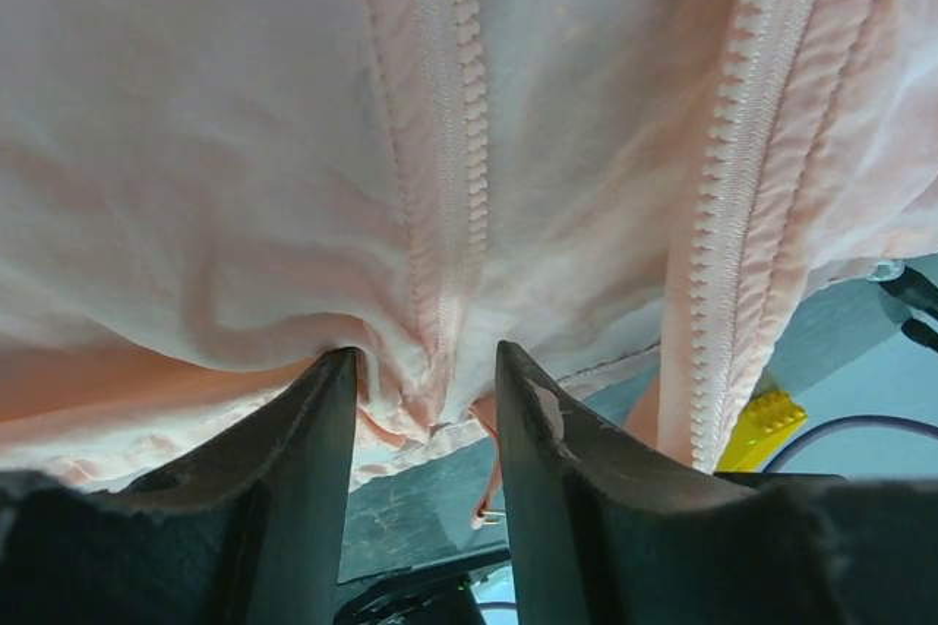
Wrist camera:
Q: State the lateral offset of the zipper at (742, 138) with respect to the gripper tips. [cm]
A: Just about 5.8 centimeters right.
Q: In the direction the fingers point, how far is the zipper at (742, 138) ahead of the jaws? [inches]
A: I'd say 0.4 inches.
